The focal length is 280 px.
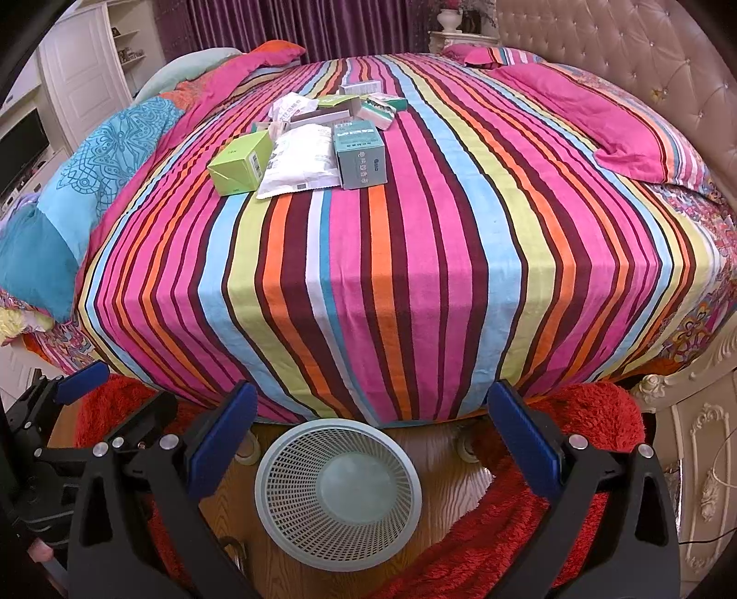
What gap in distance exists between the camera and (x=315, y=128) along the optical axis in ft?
0.939

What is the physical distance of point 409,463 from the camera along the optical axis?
1.157 feet

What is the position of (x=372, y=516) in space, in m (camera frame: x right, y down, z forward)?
(-0.003, 0.460, 0.477)

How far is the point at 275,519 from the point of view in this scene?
32.5cm

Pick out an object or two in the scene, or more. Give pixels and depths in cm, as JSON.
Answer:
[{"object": "wooden floor", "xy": [442, 465], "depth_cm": 53.7}]

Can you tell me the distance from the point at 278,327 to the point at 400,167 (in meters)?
0.218

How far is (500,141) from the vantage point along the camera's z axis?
1.090 feet

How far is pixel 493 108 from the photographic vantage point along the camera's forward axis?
43.1cm

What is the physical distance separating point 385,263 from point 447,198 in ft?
0.317

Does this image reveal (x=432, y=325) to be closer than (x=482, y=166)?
Yes

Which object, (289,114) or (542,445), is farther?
(289,114)

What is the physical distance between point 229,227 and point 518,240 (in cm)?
28.9

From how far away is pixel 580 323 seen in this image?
0.814 ft

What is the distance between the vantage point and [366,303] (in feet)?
0.770

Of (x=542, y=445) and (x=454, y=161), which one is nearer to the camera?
(x=542, y=445)

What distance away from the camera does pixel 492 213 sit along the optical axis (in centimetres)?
24.2

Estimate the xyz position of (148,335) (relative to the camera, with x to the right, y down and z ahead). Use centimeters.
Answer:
(-28.6, 4.3, 27.1)

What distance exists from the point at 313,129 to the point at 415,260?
0.209m
